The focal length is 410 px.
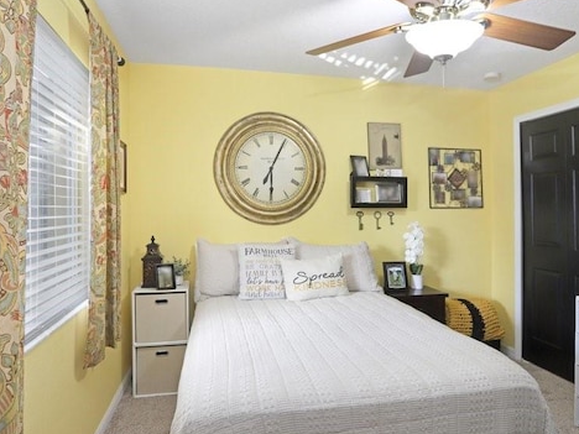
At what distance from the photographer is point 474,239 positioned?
3.89 meters

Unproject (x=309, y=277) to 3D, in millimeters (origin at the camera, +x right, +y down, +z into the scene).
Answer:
(145, 423, 2884)

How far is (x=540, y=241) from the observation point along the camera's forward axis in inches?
133

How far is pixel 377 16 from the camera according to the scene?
2392 millimetres

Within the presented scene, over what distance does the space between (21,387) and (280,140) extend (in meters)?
2.68

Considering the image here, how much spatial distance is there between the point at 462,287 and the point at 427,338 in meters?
2.14

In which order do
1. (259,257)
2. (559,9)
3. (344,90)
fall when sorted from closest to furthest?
(559,9), (259,257), (344,90)

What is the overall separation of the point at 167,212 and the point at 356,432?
95.4 inches

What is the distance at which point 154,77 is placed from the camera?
3.32 m

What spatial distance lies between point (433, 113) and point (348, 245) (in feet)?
5.04

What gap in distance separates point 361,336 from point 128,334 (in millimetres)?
1990

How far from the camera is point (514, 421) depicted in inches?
59.8

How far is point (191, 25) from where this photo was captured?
2.57 meters

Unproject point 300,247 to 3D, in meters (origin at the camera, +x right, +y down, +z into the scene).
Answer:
(0.09, 0.24, 3.27)

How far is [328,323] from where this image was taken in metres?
2.26

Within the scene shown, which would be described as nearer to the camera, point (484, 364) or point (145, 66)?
point (484, 364)

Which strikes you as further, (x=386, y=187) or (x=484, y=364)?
(x=386, y=187)

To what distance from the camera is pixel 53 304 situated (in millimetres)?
1873

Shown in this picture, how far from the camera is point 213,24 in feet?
8.33

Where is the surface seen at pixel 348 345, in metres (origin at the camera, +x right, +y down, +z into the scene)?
(0.27, 0.59, 1.91)

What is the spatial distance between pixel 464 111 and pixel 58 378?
377 centimetres

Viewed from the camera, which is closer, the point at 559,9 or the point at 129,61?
the point at 559,9

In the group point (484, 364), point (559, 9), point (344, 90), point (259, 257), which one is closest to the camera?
point (484, 364)
